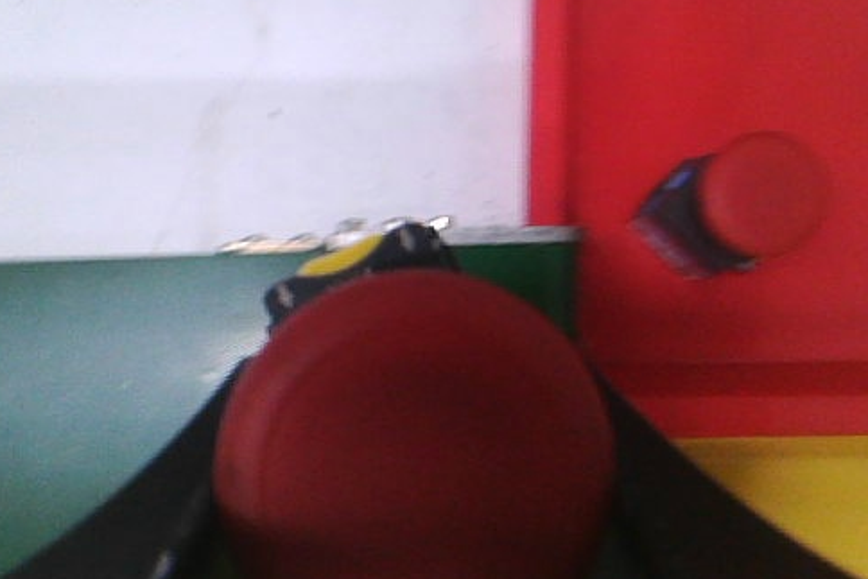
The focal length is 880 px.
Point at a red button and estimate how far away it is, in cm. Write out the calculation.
Location: (416, 452)
Edges: (217, 450), (612, 450)
Size in pixels = 612 - 217 = 395 px
Real size ≈ 3.7 cm
Distance from the camera = focal length · real size / size in pixels = 880 · 3.7 / 395 = 8.2 cm
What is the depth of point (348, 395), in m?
0.08
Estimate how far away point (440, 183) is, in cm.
34.1
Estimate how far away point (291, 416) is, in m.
0.08
